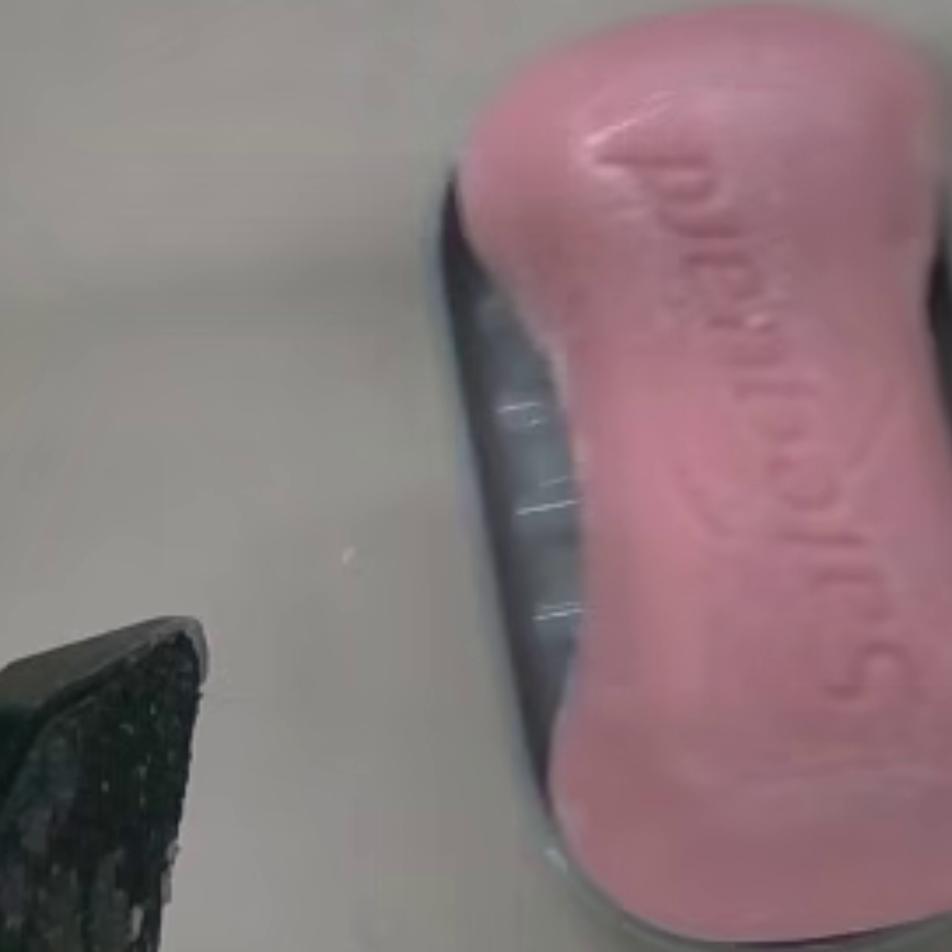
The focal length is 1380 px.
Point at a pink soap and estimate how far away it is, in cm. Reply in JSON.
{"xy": [820, 736], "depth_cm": 11.9}
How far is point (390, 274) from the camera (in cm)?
16.0
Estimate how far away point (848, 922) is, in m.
0.121
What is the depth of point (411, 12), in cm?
16.7
